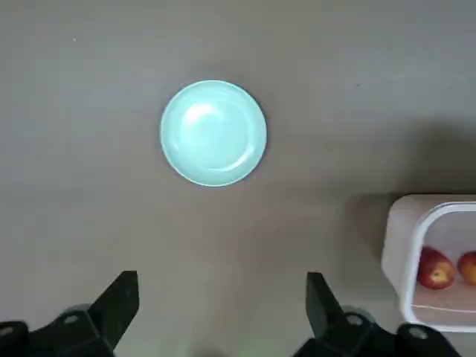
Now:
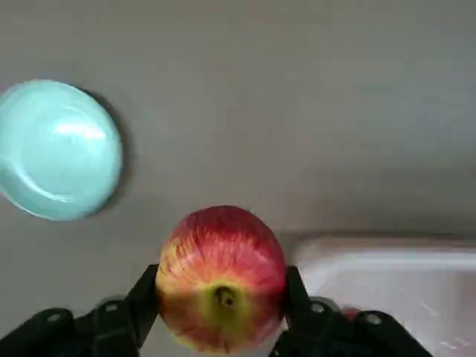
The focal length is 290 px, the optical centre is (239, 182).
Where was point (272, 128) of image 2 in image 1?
[371, 114]
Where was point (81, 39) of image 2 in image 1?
[229, 43]
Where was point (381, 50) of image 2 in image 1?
[457, 55]
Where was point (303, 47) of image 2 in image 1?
[400, 53]
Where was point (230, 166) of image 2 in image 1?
[338, 142]
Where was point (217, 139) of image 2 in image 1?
[330, 122]
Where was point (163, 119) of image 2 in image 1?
[291, 106]
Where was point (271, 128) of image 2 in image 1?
[370, 114]
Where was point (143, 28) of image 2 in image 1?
[279, 35]
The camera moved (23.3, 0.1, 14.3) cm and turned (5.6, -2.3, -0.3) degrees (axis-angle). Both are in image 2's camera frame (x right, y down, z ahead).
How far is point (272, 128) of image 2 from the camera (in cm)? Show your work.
Match in image 1: (371, 114)
Lens distortion: small
Corrected for the turn = (371, 114) rotated by (-5.6, 2.3, 0.3) degrees = (383, 143)
Disparity in x = 383 - 272 = 111 px
Pixels from centre = 383 - 239 = 144 px
Depth = (focal length * move right - pixels from centre * move ahead) / disparity = (290 * 23.3 - 144 * 14.3) / 111 = (6757 - 2059.2) / 111 = 4697.8 / 111 = 42.3 cm
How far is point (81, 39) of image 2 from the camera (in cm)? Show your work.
Match in image 1: (229, 43)
Lens distortion: small
Corrected for the turn = (229, 43) rotated by (-5.6, 2.3, 0.3) degrees = (241, 76)
Disparity in x = 241 - 81 = 160 px
Pixels from centre = 241 - 239 = 2 px
Depth = (focal length * move right - pixels from centre * move ahead) / disparity = (290 * 23.3 - 2 * 14.3) / 160 = (6757 - 28.6) / 160 = 6728.4 / 160 = 42.1 cm
